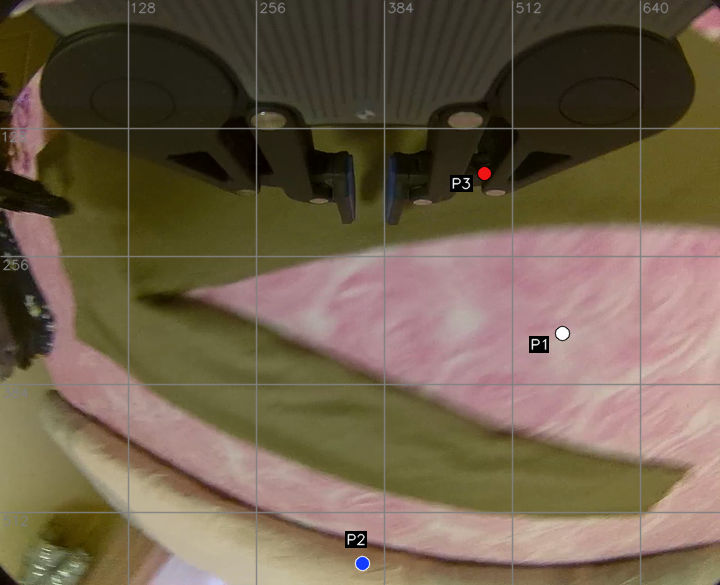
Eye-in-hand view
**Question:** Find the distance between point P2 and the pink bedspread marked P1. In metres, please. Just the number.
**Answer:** 0.474

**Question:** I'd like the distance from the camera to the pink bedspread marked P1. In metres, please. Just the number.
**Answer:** 0.191

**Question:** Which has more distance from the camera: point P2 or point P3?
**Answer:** point P2

